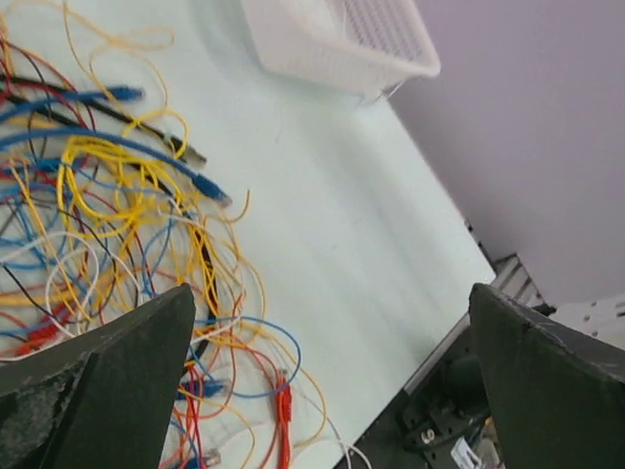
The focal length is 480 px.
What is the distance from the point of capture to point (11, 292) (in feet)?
1.037

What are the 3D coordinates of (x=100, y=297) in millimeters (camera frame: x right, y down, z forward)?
(-152, 45, 347)

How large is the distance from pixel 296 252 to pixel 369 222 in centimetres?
12.9

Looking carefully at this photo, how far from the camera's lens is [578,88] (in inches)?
24.49

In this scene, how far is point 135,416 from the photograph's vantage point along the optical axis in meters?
0.109

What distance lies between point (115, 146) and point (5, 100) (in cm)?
8.0

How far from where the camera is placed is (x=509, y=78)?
2.206 feet

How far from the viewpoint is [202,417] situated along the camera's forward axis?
0.330 meters

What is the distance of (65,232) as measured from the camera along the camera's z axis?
352mm

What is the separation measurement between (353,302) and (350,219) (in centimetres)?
10.4

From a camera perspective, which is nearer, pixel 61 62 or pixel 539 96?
pixel 61 62

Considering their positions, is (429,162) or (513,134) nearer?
(513,134)

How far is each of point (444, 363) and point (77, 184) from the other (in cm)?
41.2

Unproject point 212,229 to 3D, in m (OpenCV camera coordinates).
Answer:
(-0.090, -0.004, 0.435)

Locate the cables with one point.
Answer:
[100, 224]

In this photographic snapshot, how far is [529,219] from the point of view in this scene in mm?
724

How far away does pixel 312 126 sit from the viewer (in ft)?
1.919

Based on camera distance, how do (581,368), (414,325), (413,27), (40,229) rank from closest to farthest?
(581,368), (40,229), (414,325), (413,27)
